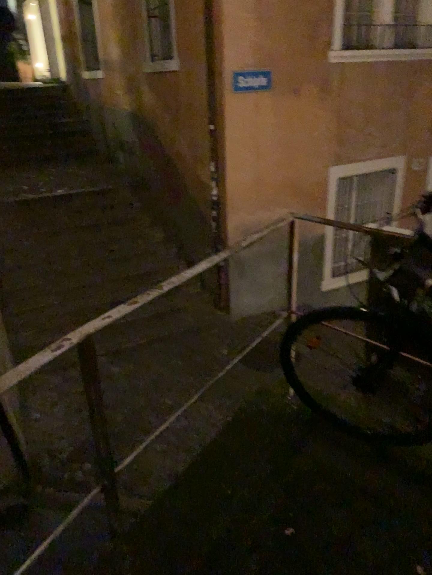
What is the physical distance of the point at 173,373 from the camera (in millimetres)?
4969

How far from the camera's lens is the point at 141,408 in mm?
4492

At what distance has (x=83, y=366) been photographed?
114cm

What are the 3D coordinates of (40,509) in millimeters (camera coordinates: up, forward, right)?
(-1504, 3117, -1146)

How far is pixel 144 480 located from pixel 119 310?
277cm

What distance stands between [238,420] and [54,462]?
238 cm

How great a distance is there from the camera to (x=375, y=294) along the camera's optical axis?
5.56 ft

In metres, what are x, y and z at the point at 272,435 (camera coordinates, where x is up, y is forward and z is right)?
(-0.67, 2.05, 0.25)

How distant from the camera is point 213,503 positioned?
1725 millimetres

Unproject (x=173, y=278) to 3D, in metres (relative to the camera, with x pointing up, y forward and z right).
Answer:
(0.01, 1.35, -0.12)

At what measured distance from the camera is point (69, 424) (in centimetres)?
435

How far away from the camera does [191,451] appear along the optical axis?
12.5 ft

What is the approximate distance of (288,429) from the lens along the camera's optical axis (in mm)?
2092

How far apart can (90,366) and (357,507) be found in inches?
44.7

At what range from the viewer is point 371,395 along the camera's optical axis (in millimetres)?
1963
